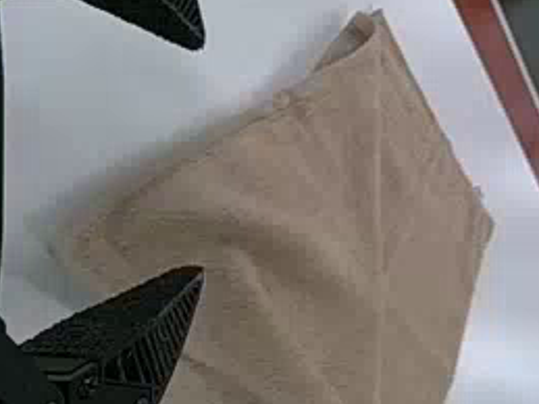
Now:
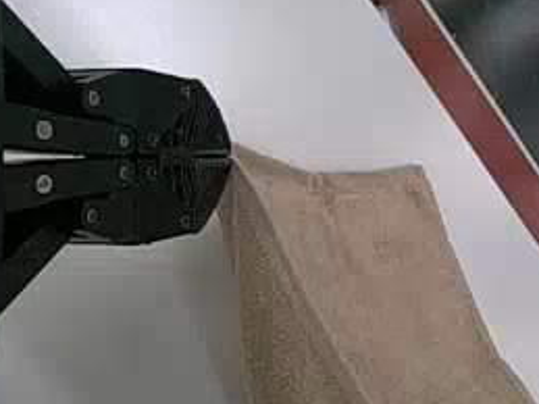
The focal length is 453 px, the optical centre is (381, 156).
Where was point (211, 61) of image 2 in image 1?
out of view
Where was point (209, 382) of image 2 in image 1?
[178, 134]
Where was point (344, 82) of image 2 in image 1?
out of view
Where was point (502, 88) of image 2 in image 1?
out of view
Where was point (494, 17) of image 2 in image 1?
out of view
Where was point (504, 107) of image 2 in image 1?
out of view
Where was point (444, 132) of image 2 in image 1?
out of view
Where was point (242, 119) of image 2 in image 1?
out of view
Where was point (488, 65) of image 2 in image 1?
out of view
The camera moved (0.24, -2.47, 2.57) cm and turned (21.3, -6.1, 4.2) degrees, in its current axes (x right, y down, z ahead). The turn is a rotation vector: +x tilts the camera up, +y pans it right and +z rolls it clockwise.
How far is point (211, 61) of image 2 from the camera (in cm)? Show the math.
Same point in image 1: out of view, so can't triangulate
Depth by eye: about 32.6 cm
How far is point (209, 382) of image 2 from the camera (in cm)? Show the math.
Same point in image 1: (178, 134)
Lens distortion: small
Corrected for the turn = (178, 134) rotated by (-21.3, 6.1, -4.2) degrees = (229, 319)
Parallax in y = 319 - 382 = -63 px
Pixels from centre = 319 - 156 = 163 px
Depth = (focal length * move down - pixels from centre * move ahead) / parallax = (453 * (-2.47) - 163 * 2.57) / (-63) = (-1118.91 - 418.91) / (-63) = -1537.82 / (-63) = 24.4 cm
